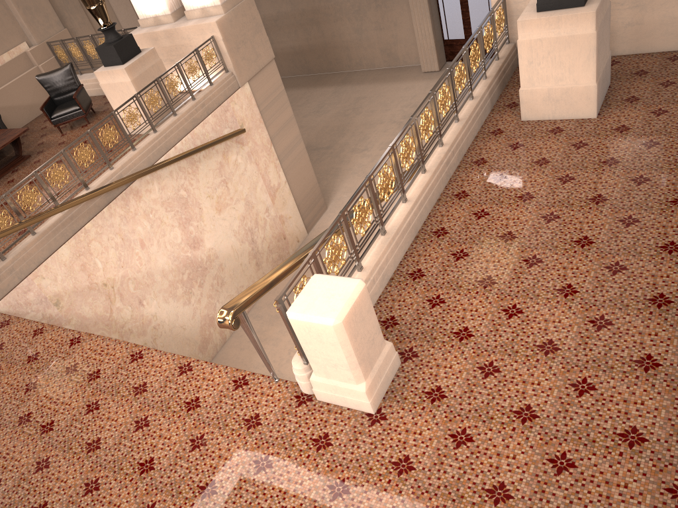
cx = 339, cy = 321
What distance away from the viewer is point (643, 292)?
12.6 feet

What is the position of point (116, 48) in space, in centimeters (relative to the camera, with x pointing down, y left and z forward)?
(-370, 301, 791)

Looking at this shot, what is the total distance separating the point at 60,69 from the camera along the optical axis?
953 centimetres

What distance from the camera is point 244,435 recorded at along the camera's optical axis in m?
3.93

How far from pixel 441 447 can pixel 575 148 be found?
328 cm

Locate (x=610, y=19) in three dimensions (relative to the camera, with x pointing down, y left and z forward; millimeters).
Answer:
(-3121, -2811, 6034)

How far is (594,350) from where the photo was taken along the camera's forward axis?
3.62 metres

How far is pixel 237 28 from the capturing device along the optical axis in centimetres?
866

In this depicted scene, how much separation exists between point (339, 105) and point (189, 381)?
11980 millimetres

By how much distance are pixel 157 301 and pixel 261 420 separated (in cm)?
466

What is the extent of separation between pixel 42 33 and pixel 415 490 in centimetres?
1144

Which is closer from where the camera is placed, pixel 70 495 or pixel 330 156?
pixel 70 495

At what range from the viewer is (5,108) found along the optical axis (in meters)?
10.4

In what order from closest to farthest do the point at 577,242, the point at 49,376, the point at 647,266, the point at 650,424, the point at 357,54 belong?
the point at 650,424 → the point at 647,266 → the point at 577,242 → the point at 49,376 → the point at 357,54

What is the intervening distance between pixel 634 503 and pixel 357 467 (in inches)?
58.6

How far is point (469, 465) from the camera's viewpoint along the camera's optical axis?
330 centimetres

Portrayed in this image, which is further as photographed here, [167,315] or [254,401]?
[167,315]

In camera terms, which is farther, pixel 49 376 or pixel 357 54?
pixel 357 54

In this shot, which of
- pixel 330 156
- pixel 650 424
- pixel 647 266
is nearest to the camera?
pixel 650 424

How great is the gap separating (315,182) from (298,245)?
128cm

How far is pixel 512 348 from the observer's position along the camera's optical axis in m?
3.81

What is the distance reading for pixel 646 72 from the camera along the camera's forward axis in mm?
5816

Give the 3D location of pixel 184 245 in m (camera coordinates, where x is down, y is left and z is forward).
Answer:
(-1.09, 2.22, 8.36)
